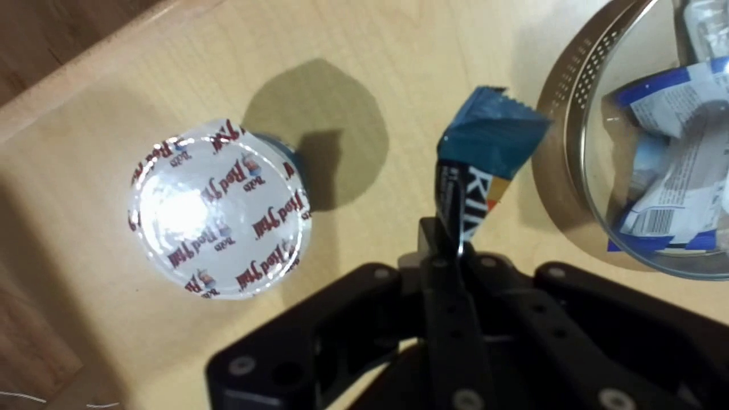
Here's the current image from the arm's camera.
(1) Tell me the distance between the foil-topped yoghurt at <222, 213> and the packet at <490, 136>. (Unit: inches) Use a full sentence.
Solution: The packet at <490, 136> lies at a distance from the foil-topped yoghurt at <222, 213> of about 5.7 inches.
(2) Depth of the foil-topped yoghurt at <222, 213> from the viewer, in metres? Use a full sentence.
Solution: The camera is separated from the foil-topped yoghurt at <222, 213> by 0.221 metres.
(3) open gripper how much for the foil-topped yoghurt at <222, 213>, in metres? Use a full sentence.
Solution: To grasp the foil-topped yoghurt at <222, 213>, the gripper must open about 0.095 metres.
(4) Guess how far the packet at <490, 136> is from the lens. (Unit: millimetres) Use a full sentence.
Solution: Relative to the camera, the packet at <490, 136> sits at a depth of 140 millimetres.
